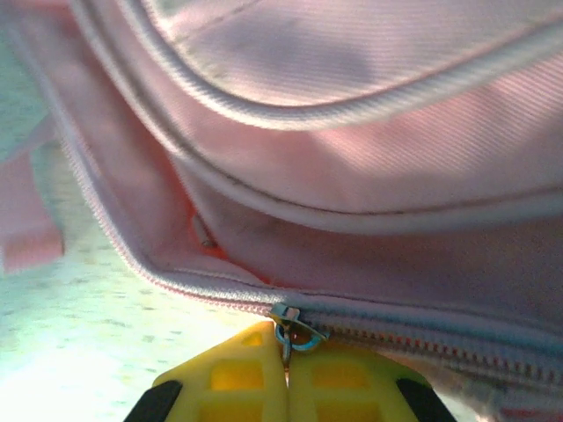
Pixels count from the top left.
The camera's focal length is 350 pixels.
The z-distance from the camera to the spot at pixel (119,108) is 5.7 inches.
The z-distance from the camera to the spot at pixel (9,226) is 6.9 inches.
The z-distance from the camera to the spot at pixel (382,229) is 4.3 inches.
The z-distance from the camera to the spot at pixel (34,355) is 7.0 inches.
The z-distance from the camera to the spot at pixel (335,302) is 3.6 inches.
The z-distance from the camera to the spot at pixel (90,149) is 5.2 inches.
